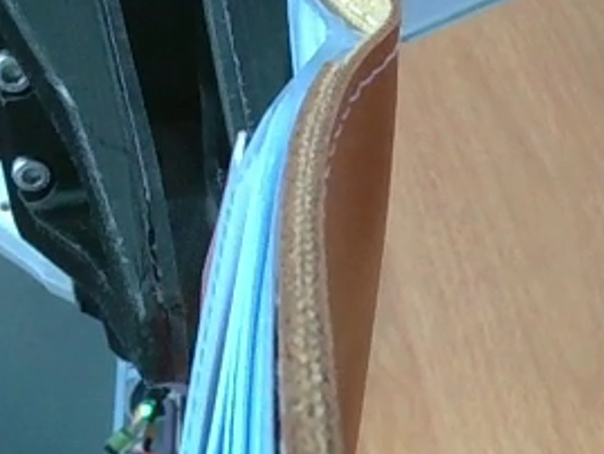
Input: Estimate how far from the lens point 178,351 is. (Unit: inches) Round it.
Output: 4 in from the camera.
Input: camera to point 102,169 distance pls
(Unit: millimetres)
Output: It's 110 mm away.
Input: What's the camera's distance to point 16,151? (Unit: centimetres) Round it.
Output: Point 16,151 sits about 15 cm away.
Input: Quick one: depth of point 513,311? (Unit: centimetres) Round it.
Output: That's 48 cm.
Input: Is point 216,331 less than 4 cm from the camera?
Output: no
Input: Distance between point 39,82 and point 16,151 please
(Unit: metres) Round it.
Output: Straight line: 0.04 m.
